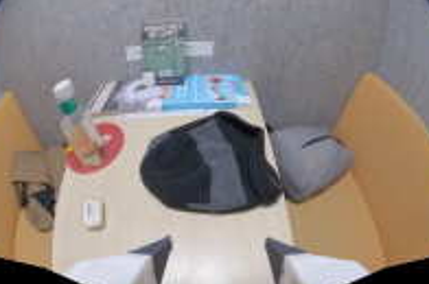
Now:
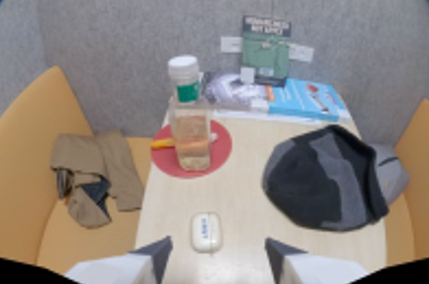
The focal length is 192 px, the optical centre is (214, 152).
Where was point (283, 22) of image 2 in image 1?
[178, 24]
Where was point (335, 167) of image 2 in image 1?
[215, 151]
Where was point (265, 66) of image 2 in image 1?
[163, 68]
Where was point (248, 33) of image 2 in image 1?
[146, 41]
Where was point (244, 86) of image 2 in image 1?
[145, 89]
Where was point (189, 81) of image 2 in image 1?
[67, 98]
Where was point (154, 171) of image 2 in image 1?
[67, 171]
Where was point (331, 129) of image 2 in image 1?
[217, 116]
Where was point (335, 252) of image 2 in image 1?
[211, 234]
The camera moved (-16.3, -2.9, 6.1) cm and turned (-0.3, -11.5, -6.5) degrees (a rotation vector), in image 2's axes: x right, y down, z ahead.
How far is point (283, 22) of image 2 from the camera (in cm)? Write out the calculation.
Same point in image 1: (178, 24)
Lens distortion: too large to triangulate
Depth ≈ 42.3 cm
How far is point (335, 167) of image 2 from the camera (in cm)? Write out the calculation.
Same point in image 1: (215, 151)
Lens distortion: too large to triangulate
Depth ≈ 33.0 cm
